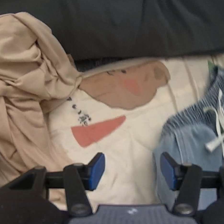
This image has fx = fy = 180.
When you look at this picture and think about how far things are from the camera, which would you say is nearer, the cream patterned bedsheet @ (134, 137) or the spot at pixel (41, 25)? spot at pixel (41, 25)
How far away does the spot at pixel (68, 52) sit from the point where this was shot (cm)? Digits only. 32.0
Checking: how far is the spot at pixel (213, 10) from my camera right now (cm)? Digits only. 31.4
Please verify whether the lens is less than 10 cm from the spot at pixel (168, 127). No
